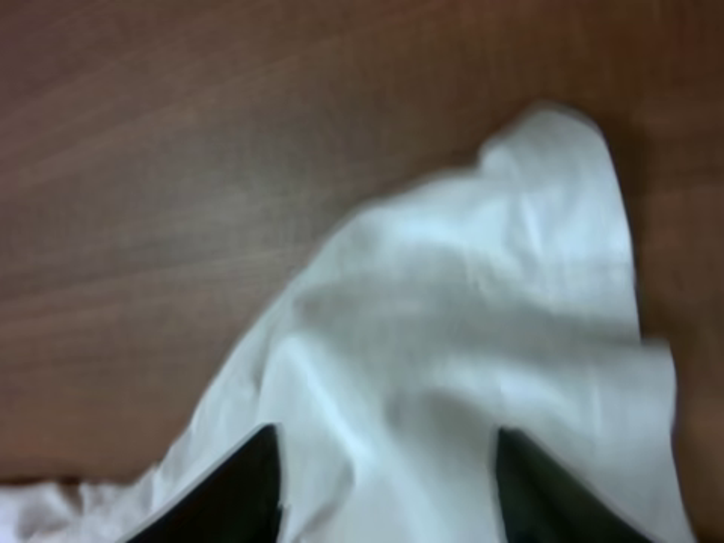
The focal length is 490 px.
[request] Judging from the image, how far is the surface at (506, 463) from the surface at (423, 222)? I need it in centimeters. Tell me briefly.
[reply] The distance from the surface at (506, 463) to the surface at (423, 222) is 9 cm.
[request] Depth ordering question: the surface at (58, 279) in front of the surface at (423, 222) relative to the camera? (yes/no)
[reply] No
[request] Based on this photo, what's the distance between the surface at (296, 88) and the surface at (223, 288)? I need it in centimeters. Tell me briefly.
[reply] The distance from the surface at (296, 88) to the surface at (223, 288) is 9 cm.
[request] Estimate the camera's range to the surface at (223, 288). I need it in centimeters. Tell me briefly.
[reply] The distance between the lens and the surface at (223, 288) is 21 cm.
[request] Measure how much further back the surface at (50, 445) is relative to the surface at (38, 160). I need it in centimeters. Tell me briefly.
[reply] The extra depth of the surface at (50, 445) over the surface at (38, 160) is 4 cm.
